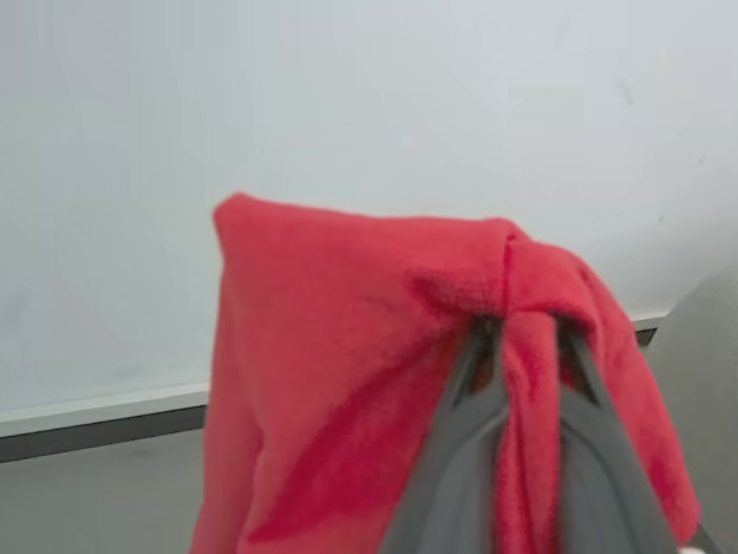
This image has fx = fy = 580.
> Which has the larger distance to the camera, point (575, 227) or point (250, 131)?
For point (575, 227) versus point (250, 131), the deeper object is point (575, 227).
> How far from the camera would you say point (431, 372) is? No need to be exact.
Measured from the camera, point (431, 372) is 4 inches away.
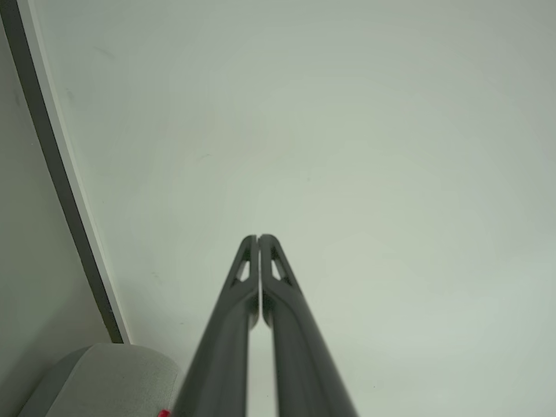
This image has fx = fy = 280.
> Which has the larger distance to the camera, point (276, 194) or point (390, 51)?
For point (276, 194) versus point (390, 51), the deeper object is point (276, 194).
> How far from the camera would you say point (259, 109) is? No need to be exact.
Measured from the camera, point (259, 109) is 23 inches away.
